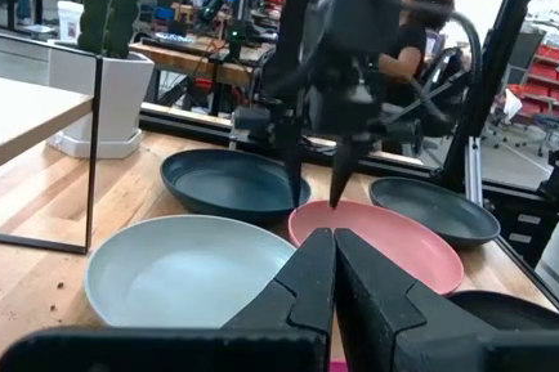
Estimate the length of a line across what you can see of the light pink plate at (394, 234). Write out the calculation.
Actual size ≈ 21.3 cm
Edges: (294, 211), (462, 268)
Size in the image = √((462 − 294)² + (268 − 211)²) = 177 px
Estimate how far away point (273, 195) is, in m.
0.607
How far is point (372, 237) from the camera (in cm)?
55.9
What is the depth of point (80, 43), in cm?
58.5
